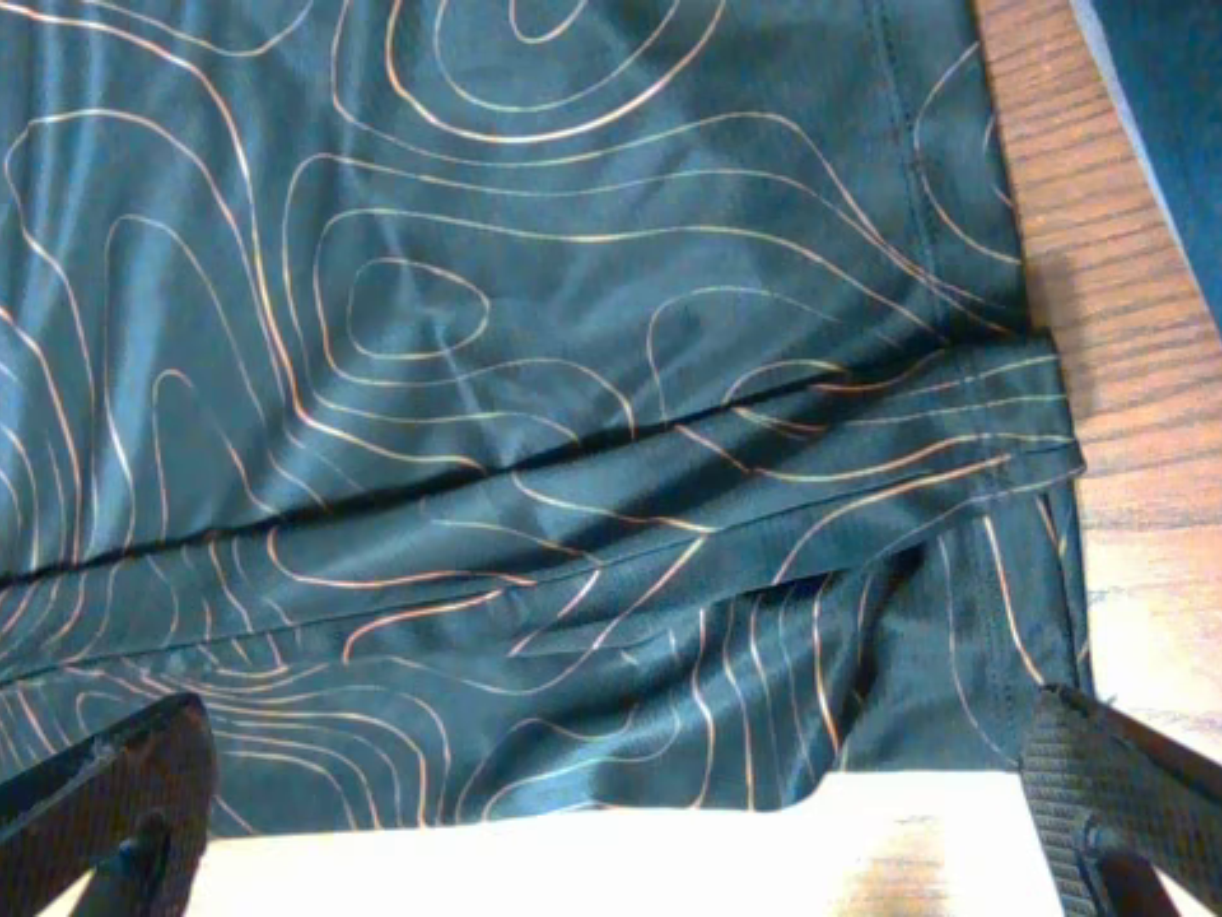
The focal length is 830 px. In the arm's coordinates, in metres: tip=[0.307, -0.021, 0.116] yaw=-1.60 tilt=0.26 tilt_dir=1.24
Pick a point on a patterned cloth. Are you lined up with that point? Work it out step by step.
Patterned cloth: at (434, 393)
Where the gripper would land: (737, 422)
Gap right in the image ≈ -0.085 m
Gap up in the image ≈ 0.001 m
Image right, in the arm's axes = (cos(yaw), sin(yaw)) = (cos(-1.60), sin(-1.60)) = (-0.029, -1.000)
Image up, in the arm's axes = (-sin(yaw), cos(yaw)) = (1.000, -0.029)
Move = gap right * image right + gap up * image up = -0.085 * (-0.029, -1.000) + 0.001 * (1.000, -0.029) = (0.003, 0.085) m
Goal = tip + move = (0.307, -0.021) + (0.003, 0.085) = (0.310, 0.064) m
Distance to move = sqrt(0.003^2 + 0.085^2) = 0.085 m
Lined up (within 0.02 m)? 0.085 >= 0.02, so no
